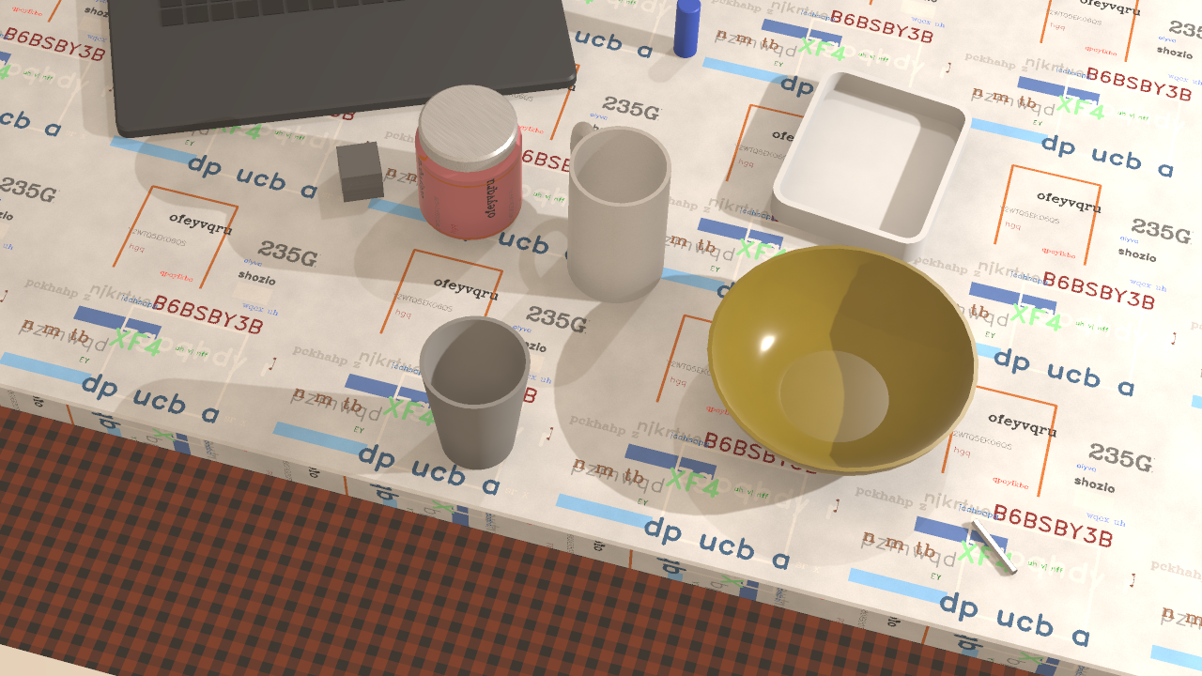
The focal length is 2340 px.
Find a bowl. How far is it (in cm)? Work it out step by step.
Position in the image: (842, 360)
Endpoints: (708, 360), (978, 360)
Span in the image = 978 − 708 = 270 px
True span ≈ 18.1 cm
Depth = focal length × true span ÷ span in the image = 2340 × 18.1 ÷ 270 = 156.9 cm
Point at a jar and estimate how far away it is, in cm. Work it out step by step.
Position in the image: (469, 162)
Endpoints: (468, 84), (468, 239)
Span in the image = 239 − 84 = 155 px
True span ≈ 11.1 cm
Depth = focal length × true span ÷ span in the image = 2340 × 11.1 ÷ 155 = 167.6 cm
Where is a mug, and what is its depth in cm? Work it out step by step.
Position in the image: (610, 232)
Endpoints: (614, 303), (622, 126)
Span in the image = √((622 − 614)² + (303 − 126)²) = 177 px
True span ≈ 12.8 cm
Depth = focal length × true span ÷ span in the image = 2340 × 12.8 ÷ 177 = 169.2 cm
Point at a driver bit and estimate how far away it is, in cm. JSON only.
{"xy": [994, 546], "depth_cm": 154.2}
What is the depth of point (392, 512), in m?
2.32
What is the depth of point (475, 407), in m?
1.49
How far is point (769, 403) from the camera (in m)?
1.60
